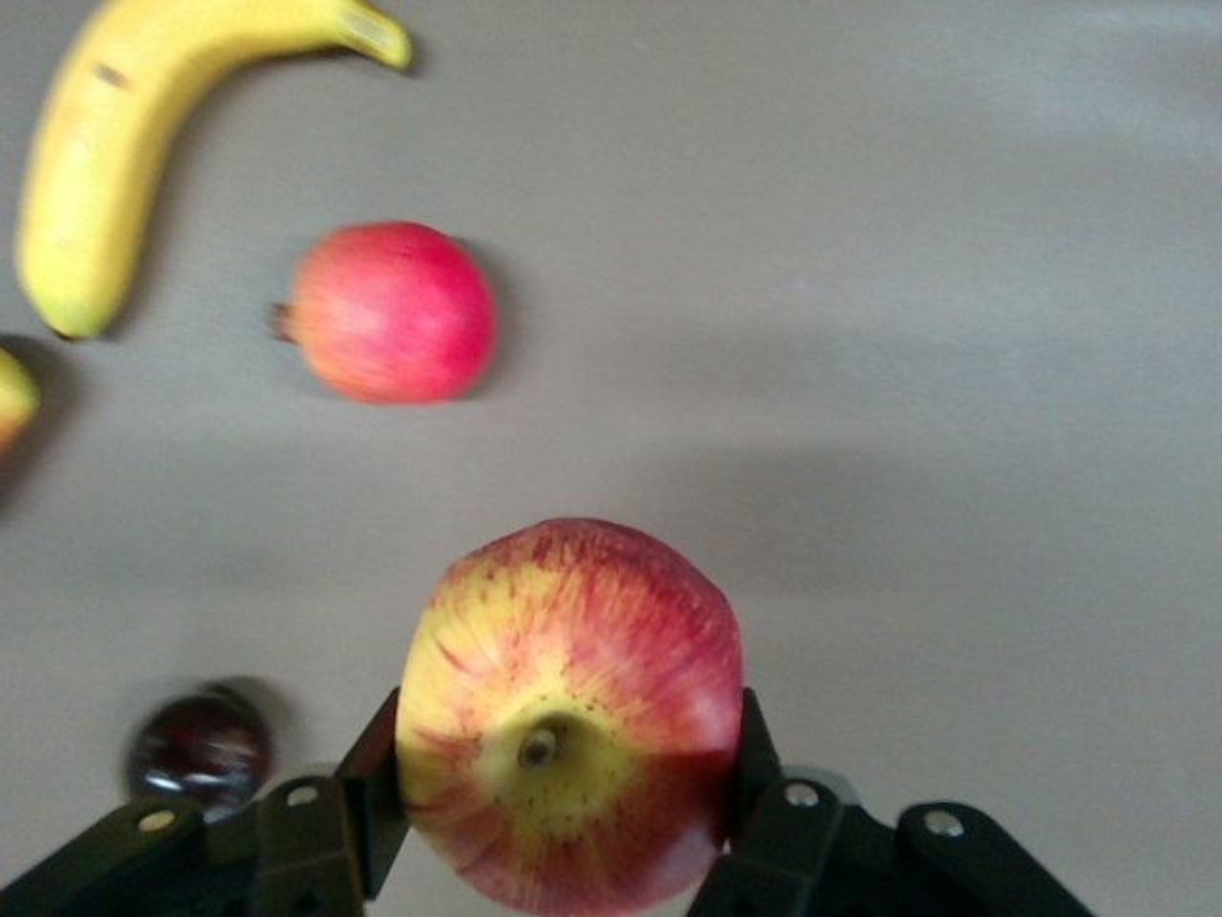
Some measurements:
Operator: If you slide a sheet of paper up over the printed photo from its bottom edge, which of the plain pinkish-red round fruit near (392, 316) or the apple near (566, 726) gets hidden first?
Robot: The apple
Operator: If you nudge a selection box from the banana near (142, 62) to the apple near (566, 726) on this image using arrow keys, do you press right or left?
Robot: Right
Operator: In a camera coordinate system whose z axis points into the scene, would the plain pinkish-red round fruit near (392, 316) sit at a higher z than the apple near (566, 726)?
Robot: Yes
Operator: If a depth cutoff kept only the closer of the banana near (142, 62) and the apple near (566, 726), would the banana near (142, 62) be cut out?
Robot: Yes
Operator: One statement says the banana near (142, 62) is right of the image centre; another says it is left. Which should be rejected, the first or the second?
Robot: The first
